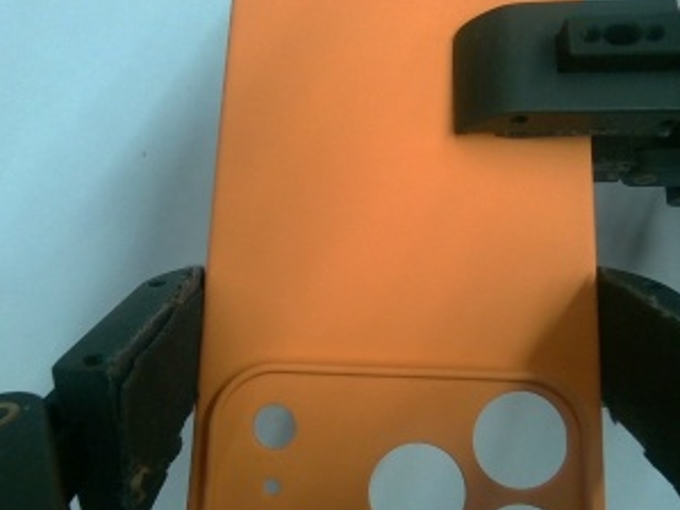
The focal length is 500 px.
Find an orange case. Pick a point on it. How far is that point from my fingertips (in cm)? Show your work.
Where the fingertips would meet: at (394, 297), depth ~ 11.4 cm
Orange case: at (401, 299), depth ~ 8.9 cm
Ahead = object depth - fingertip depth = 8.9 - 11.4 = -2.5 cm
Right of the fingertips ~ -0.1 cm
Down from the fingertips ~ -0.1 cm
Total distance = sqrt(ahead**2 + right**2 + down**2) = sqrt((-2.5)**2 + (-0.1)**2 + (-0.1)**2) = 2.5 cm
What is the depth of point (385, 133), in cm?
9.2
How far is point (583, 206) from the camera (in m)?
0.090
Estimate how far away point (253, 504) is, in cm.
8.6
